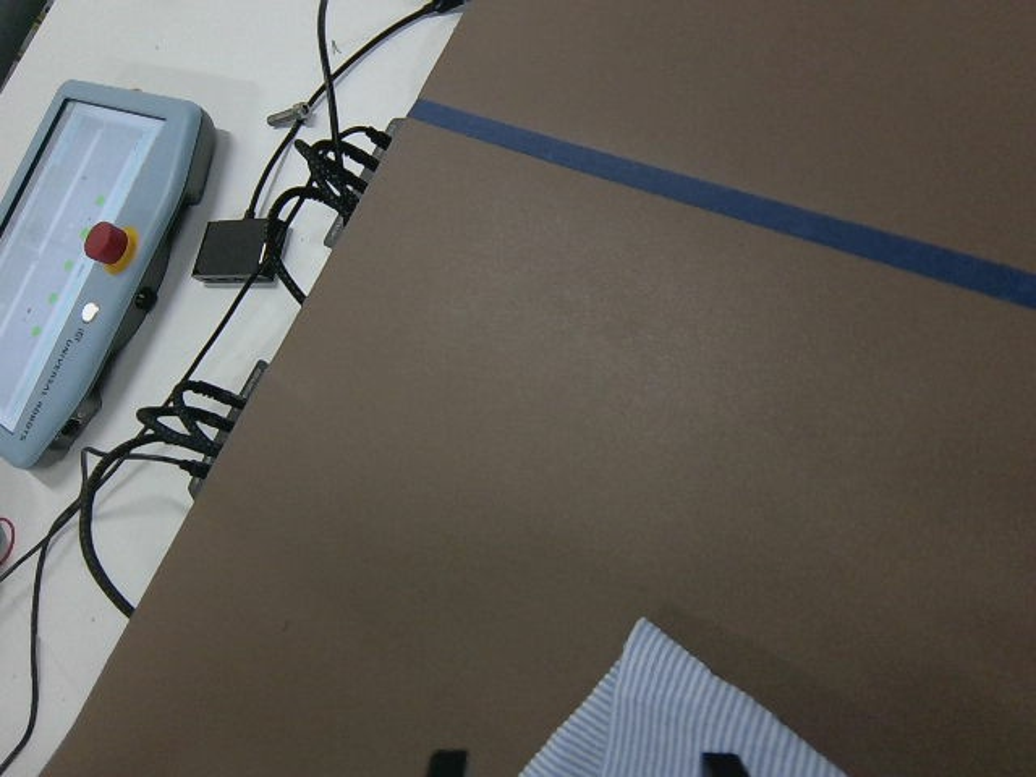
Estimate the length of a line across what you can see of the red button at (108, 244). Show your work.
Real size ~ 2.7 cm
Edge pixels: (88, 234), (123, 252)
Size in the image = sqrt((123 - 88)**2 + (252 - 234)**2) = 39 px
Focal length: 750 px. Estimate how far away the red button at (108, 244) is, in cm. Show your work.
Distance from the camera = focal length * real size / size in the image = 750 * 2.7 / 39 = 51.9 cm
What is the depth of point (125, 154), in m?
0.59
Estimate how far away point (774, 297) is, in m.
0.24
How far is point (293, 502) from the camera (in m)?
0.31
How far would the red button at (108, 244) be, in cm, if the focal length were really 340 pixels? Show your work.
Distance from the camera = focal length * real size / size in the image = 340 * 2.7 / 39 = 23.5 cm
